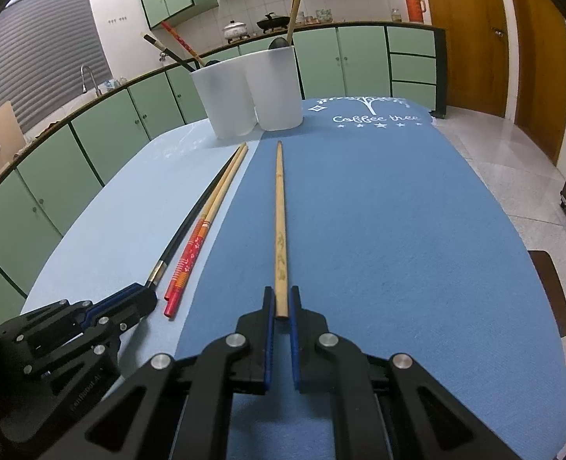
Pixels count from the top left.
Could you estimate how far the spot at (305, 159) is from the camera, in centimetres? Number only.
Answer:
24.9
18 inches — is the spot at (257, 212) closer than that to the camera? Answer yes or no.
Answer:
Yes.
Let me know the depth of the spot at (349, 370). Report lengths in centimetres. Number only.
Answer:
6.3
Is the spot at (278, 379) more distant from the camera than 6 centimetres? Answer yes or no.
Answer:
Yes.
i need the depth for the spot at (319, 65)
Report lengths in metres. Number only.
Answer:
1.557
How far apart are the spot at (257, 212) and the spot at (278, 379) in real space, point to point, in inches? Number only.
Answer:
5.2
